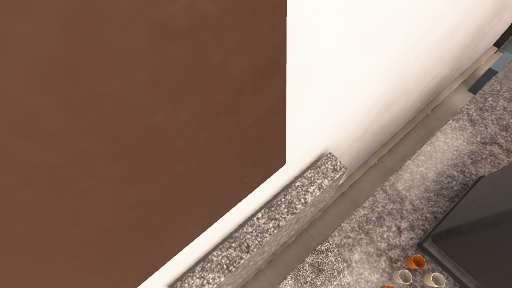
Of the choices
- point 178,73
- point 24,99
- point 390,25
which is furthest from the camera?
point 390,25

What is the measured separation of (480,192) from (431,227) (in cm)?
29.2

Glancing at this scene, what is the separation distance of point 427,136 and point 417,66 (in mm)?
1701

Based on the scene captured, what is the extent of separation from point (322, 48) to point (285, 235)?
3.112 ft

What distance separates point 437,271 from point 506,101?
1218mm

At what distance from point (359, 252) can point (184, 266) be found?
90.8 centimetres

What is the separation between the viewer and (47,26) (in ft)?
0.501

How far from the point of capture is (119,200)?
0.307 meters

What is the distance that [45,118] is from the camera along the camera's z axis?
0.188 m

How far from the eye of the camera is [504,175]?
1.112m

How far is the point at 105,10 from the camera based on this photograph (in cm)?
16.7

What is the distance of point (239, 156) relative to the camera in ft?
1.439

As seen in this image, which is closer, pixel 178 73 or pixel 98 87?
pixel 98 87

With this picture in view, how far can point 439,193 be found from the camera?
144.6 centimetres

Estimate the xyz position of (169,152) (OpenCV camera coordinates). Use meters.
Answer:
(-0.103, 0.010, 0.308)

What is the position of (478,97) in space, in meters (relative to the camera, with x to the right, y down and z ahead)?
(1.461, -0.305, 1.703)

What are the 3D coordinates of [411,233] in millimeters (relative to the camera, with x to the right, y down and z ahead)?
(819, 471, 1366)

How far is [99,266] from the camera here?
1.250 feet

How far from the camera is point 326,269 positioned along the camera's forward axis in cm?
132.7

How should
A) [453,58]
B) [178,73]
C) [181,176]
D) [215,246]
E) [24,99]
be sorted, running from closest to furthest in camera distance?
1. [24,99]
2. [178,73]
3. [181,176]
4. [215,246]
5. [453,58]

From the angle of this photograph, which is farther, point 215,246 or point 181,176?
point 215,246

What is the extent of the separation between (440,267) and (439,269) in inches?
0.91

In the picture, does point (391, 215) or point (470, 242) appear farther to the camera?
point (391, 215)
